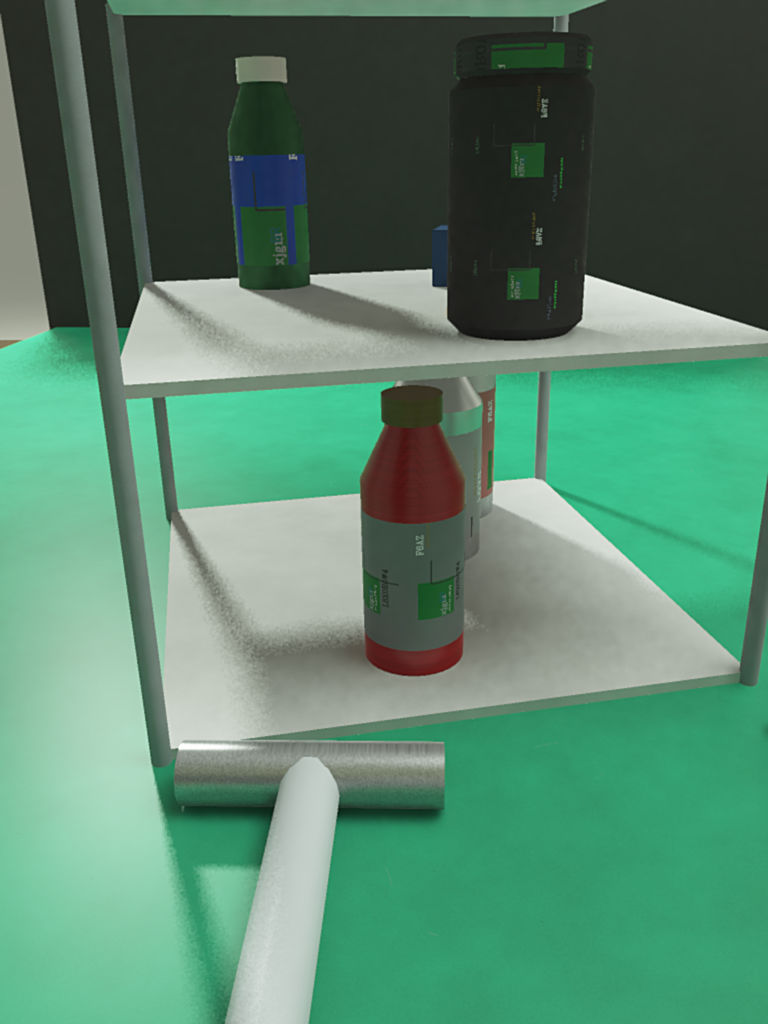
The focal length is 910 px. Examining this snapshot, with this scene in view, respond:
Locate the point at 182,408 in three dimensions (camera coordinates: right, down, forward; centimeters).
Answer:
(-21.7, -11.1, 97.8)

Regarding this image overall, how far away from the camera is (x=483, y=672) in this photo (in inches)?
18.30

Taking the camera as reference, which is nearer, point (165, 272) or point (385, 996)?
point (385, 996)

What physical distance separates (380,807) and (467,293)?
226mm

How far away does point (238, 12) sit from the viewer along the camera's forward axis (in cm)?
56.3

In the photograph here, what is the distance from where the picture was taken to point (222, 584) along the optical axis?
56.5 centimetres

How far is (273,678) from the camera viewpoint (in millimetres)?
464

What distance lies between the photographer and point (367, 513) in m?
0.443

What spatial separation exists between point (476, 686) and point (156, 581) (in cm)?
23.7

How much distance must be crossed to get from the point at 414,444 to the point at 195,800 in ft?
0.605

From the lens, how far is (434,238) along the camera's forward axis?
563mm

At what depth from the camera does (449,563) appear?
44.6cm

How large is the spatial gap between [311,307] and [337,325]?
6.0 centimetres

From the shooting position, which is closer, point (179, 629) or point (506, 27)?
point (179, 629)

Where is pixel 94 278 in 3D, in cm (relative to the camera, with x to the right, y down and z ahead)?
(-10.5, -8.4, 32.8)

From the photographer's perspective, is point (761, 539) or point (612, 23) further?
point (612, 23)

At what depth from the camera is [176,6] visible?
53.5 cm

